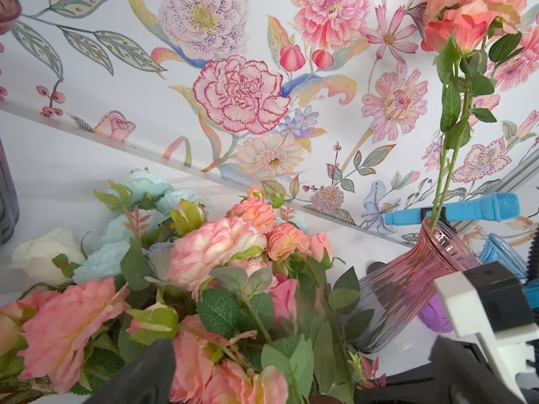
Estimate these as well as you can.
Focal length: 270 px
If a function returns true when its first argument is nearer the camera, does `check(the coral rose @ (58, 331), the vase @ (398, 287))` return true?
yes
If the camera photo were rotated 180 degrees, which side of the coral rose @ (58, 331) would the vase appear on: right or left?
left
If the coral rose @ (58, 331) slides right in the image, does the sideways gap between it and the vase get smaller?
yes
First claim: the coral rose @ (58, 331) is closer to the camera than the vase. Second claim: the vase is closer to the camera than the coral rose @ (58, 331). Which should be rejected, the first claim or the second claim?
the second claim
